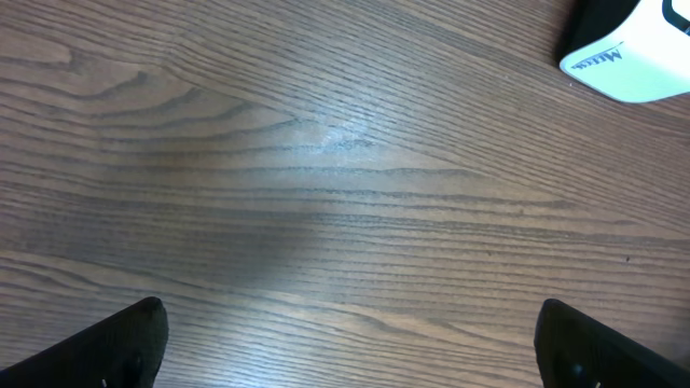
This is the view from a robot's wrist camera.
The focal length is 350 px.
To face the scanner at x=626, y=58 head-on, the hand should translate nineteen centimetres to the right and five centimetres up.
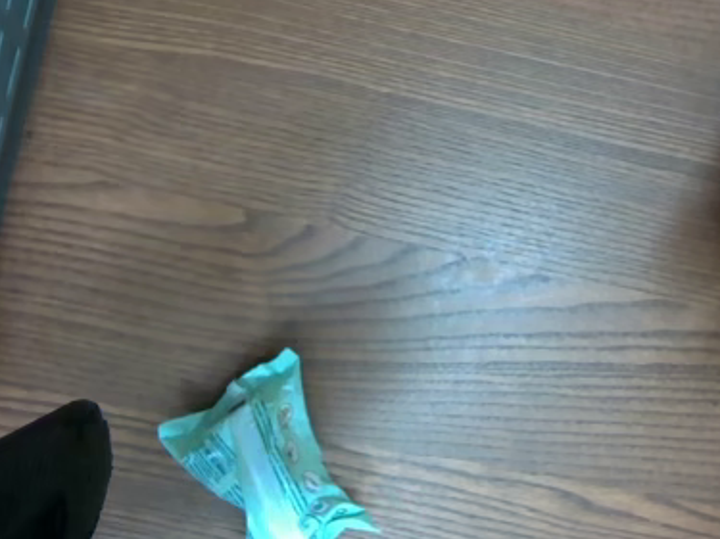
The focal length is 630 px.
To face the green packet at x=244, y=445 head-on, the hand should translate nine centimetres to the left and seventeen centimetres down.
